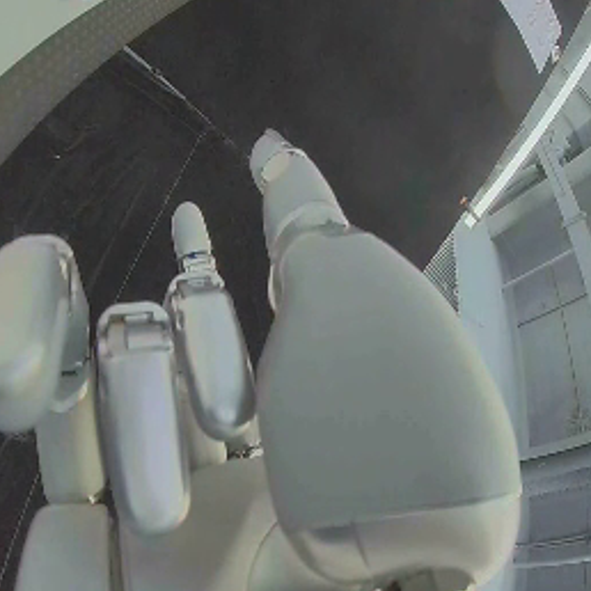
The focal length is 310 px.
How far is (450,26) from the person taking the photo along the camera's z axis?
2.575ft

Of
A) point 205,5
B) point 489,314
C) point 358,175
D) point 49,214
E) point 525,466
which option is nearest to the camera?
point 49,214

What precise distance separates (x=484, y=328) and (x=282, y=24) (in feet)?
7.070

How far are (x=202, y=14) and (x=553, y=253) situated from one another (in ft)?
10.334

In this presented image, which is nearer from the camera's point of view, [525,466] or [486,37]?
[486,37]

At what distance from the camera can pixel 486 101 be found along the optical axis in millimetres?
912

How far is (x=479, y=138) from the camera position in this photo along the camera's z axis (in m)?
0.981

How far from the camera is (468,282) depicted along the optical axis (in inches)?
83.70

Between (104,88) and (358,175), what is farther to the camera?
(358,175)

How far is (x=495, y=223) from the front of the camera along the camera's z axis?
2649 millimetres

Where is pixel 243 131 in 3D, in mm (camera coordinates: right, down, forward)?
(-162, -417, 919)

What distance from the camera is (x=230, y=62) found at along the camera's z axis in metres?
0.810

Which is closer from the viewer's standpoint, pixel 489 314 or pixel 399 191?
pixel 399 191

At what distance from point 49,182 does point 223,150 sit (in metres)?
0.495

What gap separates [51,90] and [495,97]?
4.140ft

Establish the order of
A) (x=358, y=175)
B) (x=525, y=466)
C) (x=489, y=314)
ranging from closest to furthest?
(x=358, y=175) < (x=525, y=466) < (x=489, y=314)

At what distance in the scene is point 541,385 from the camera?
2.211 m

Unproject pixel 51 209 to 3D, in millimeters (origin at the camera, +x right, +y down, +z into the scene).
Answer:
(-565, -153, 567)

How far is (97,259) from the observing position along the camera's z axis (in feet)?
2.106

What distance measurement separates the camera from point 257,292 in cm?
86.8

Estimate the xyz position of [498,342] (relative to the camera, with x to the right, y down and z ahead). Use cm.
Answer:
(163.9, 32.2, 220.3)

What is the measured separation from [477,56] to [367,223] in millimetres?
633

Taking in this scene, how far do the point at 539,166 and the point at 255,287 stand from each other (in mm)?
3120
